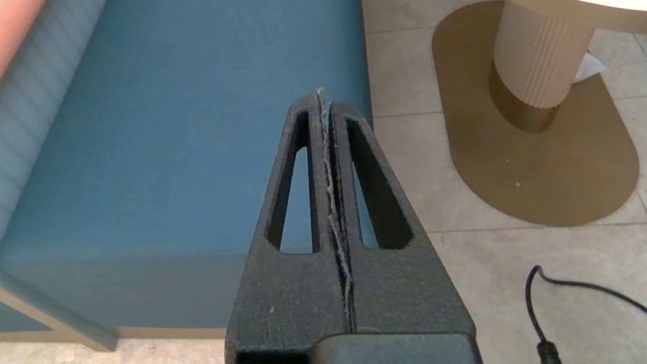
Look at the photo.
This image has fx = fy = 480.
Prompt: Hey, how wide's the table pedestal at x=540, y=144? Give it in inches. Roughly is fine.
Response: 15 inches

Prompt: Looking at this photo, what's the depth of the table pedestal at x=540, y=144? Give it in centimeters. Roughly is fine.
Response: 105 centimeters

